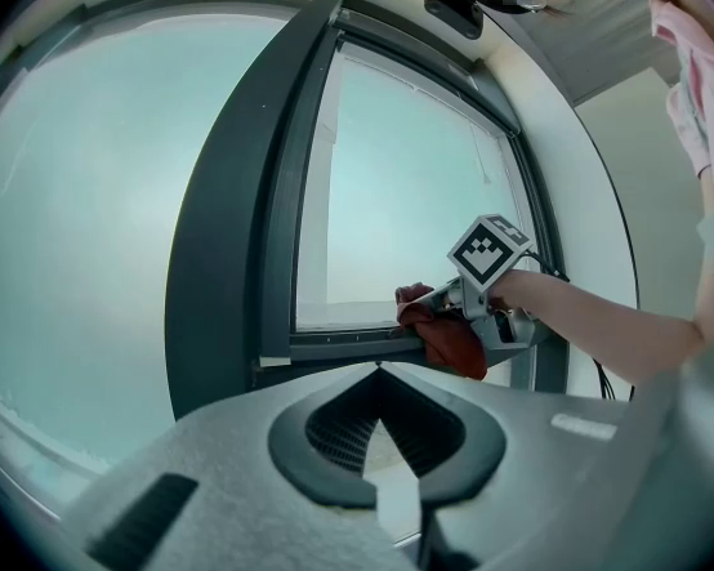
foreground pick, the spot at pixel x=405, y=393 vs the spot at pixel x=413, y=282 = spot at pixel x=405, y=393
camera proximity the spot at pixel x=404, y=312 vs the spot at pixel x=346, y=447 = spot at pixel x=346, y=447
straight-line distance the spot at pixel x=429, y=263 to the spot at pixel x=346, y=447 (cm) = 36.5
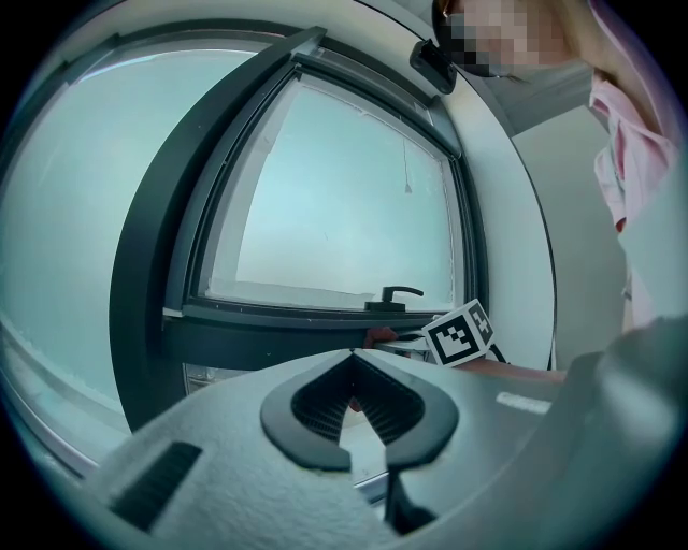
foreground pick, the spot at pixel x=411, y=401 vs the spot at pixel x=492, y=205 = spot at pixel x=411, y=401
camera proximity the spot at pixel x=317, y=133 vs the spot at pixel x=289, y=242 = spot at pixel x=289, y=242
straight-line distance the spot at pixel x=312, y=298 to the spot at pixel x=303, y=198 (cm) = 23.1
